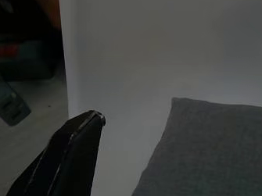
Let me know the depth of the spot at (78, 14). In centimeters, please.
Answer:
About 38.2 cm.
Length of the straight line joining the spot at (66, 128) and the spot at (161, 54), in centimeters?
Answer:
Best guess: 35.5 cm.
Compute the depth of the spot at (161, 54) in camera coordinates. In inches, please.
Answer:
Roughly 17.2 in from the viewpoint.
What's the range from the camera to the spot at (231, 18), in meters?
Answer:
The spot at (231, 18) sits about 0.408 m away.
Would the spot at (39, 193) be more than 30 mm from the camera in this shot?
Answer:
Yes.
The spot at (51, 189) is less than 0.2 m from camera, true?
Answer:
Yes.
